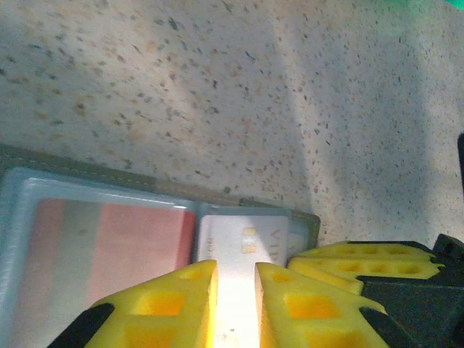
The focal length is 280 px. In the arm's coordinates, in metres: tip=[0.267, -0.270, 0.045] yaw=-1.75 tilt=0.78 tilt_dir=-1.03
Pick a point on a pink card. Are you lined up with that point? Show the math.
Pink card: at (139, 239)
Where the gripper would land, going straight down: (199, 259)
Error right in the image ≈ -0.022 m
Error up in the image ≈ 0.010 m
Image right, in the arm's axes = (cos(yaw), sin(yaw)) = (cos(-1.75), sin(-1.75)) = (-0.178, -0.984)
Image up, in the arm's axes = (-sin(yaw), cos(yaw)) = (0.984, -0.178)
Move = error right · image right + error up · image up = -0.022 · (-0.178, -0.984) + 0.010 · (0.984, -0.178) = (0.014, 0.020) m
New position = tip + move = (0.267, -0.270) + (0.014, 0.020) = (0.281, -0.250) m
Length of the move = √(0.014² + 0.020²) = 0.024 m
Lined up (within 0.02 m)? 0.024 ≥ 0.02, so no
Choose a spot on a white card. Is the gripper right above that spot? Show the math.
White card: at (243, 236)
Where the gripper would land, going straight down: (199, 259)
Error right in the image ≈ 0.021 m
Error up in the image ≈ 0.007 m
Image right, in the arm's axes = (cos(yaw), sin(yaw)) = (cos(-1.75), sin(-1.75)) = (-0.178, -0.984)
Image up, in the arm's axes = (-sin(yaw), cos(yaw)) = (0.984, -0.178)
Move = error right · image right + error up · image up = 0.021 · (-0.178, -0.984) + 0.007 · (0.984, -0.178) = (0.003, -0.022) m
New position = tip + move = (0.267, -0.270) + (0.003, -0.022) = (0.270, -0.292) m
Length of the move = √(0.003² + (-0.022)²) = 0.022 m
Lined up (within 0.02 m)? 0.022 ≥ 0.02, so no
